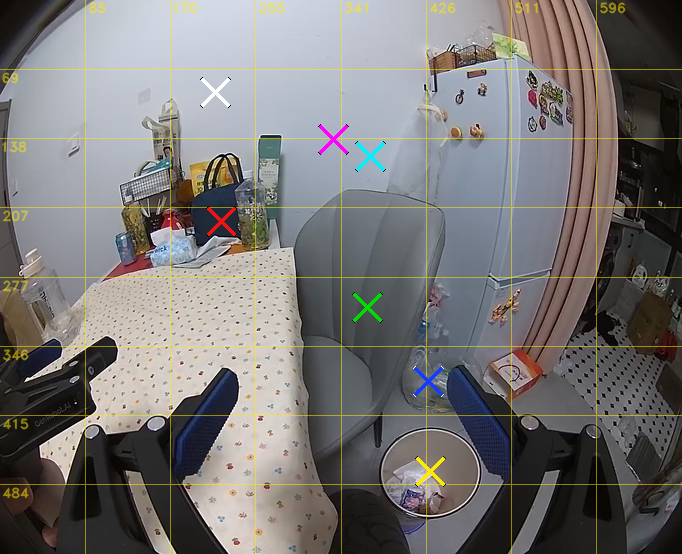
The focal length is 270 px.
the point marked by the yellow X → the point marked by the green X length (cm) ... 54.4
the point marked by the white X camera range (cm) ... 82.3
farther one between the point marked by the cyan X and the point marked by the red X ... point marked by the cyan X
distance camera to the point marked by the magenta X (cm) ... 105.0
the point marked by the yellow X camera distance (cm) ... 60.1
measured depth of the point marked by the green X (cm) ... 71.4
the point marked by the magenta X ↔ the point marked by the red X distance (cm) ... 61.7
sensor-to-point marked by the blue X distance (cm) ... 98.8
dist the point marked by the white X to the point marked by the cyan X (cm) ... 75.9
